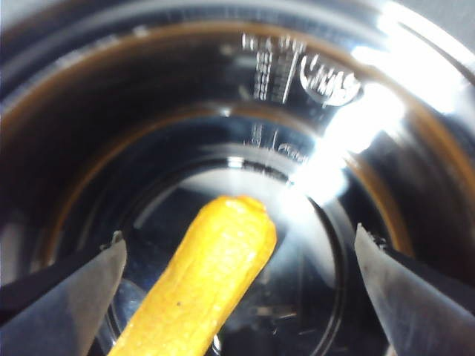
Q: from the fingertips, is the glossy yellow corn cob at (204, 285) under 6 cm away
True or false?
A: True.
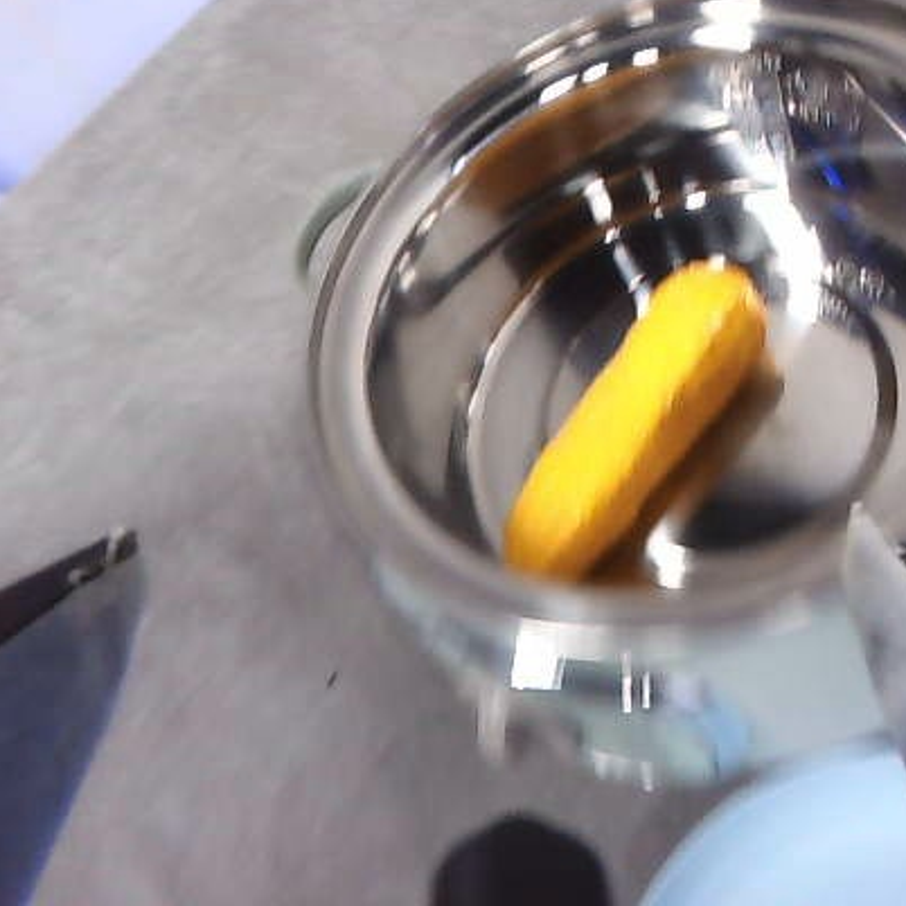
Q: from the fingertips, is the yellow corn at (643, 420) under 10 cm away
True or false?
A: False.
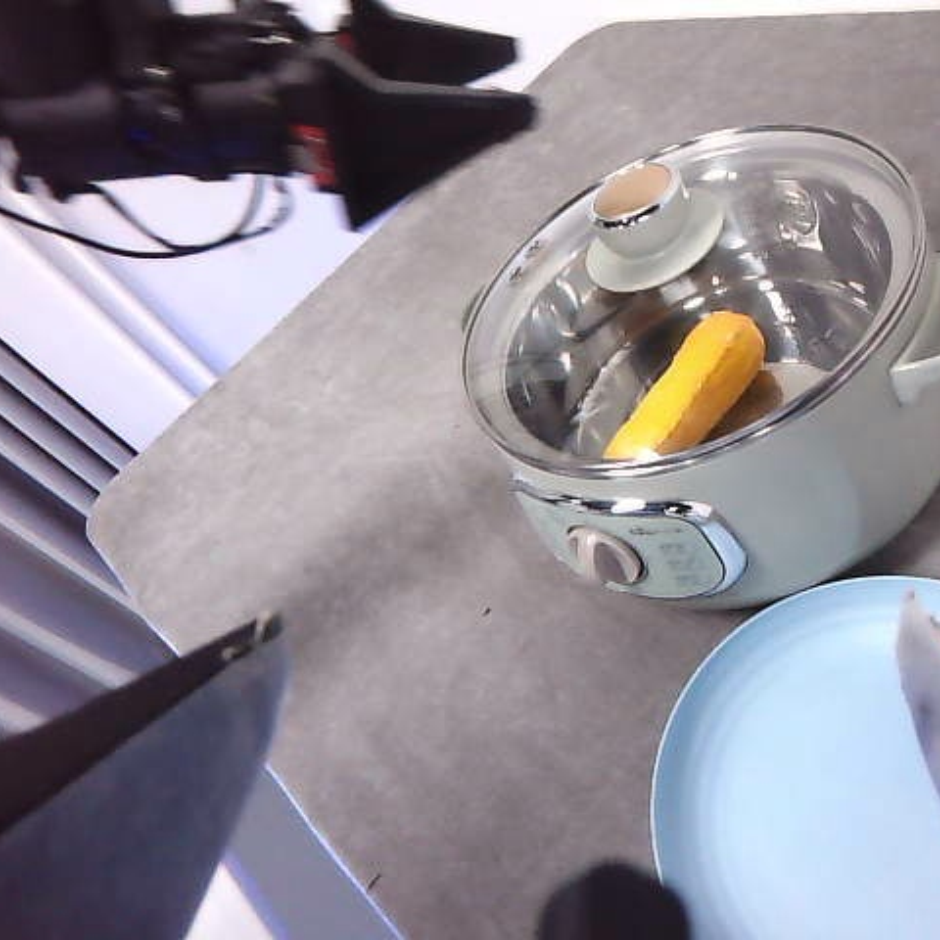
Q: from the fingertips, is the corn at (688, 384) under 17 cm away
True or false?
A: False.
